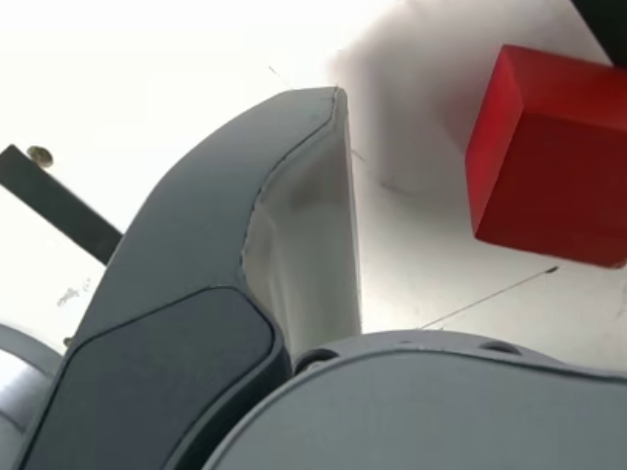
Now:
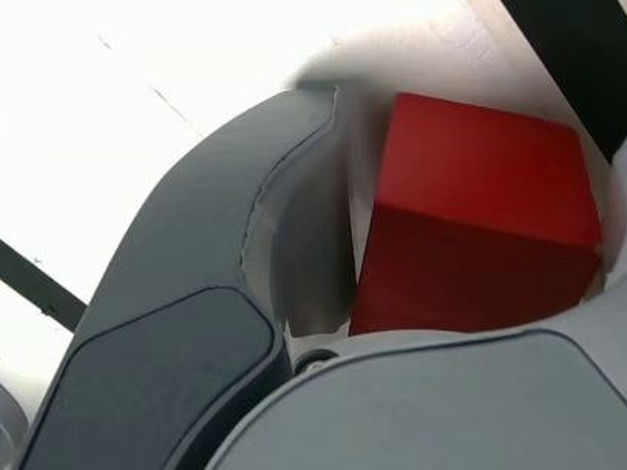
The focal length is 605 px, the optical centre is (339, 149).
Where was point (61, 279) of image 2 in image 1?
hidden
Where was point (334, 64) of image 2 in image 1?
[421, 35]
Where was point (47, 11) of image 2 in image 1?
[183, 6]
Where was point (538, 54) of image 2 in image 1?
[582, 17]
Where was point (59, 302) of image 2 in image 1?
hidden
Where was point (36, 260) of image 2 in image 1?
hidden
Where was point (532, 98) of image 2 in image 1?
[578, 53]
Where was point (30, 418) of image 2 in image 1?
hidden
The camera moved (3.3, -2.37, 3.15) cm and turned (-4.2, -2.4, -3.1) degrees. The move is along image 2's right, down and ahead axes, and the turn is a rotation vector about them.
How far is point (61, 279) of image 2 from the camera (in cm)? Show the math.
Match in image 1: hidden, so can't triangulate
Depth by eye ≈ 20.2 cm
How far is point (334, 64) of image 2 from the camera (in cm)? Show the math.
Match in image 1: (421, 35)
Lens distortion: small
Corrected for the turn = (421, 35) rotated by (4.2, 2.4, 3.1) degrees = (456, -7)
Shift in x = 456 − 334 = 122 px
Pixels from centre = 456 − 339 = 117 px
Depth = (focal length × move right − pixels from centre × move ahead) / shift = (605 × 3.3 − 117 × 3.15) / 122 = (1996.5 − 368.55) / 122 = 1627.95 / 122 = 13.3 cm
